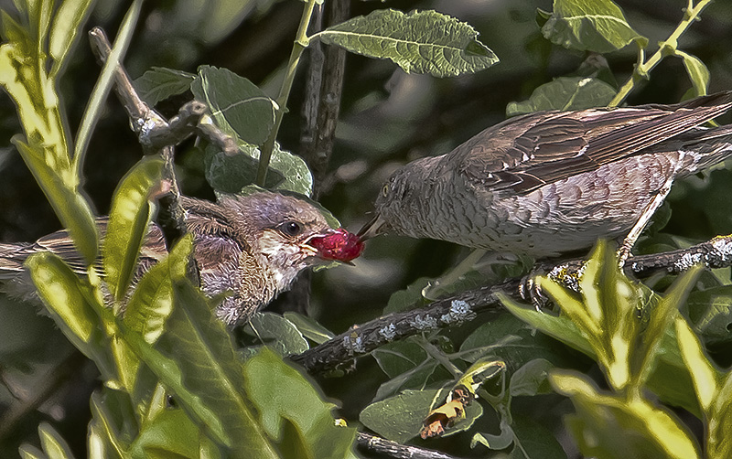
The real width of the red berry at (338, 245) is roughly 0.4 in.
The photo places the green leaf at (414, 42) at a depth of 13.3 in.
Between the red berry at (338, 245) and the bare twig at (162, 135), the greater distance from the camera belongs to the red berry.
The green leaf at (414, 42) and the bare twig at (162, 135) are 3.2 in apart.
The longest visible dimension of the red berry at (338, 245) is 0.8 in.
